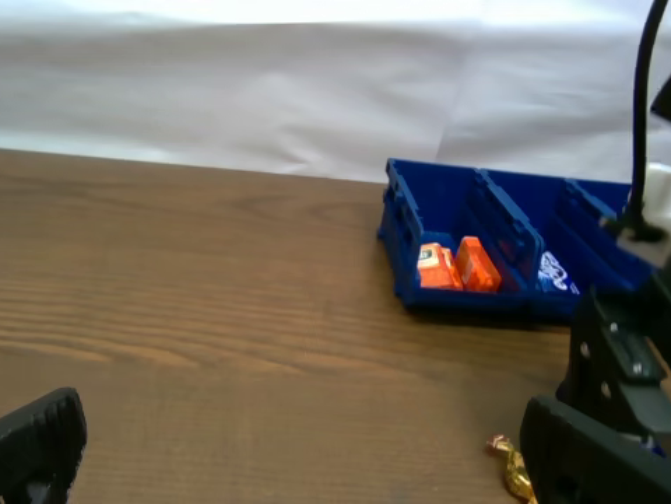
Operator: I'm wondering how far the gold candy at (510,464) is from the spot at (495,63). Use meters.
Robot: 0.448 meters.
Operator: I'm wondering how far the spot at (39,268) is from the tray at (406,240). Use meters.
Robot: 0.322 meters.
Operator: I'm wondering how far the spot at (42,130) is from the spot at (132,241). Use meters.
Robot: 0.268 meters.
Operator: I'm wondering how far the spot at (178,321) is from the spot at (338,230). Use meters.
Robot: 0.218 meters.
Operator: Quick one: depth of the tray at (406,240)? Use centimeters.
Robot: 40.3 centimeters.
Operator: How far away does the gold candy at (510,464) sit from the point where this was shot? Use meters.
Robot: 0.284 meters.
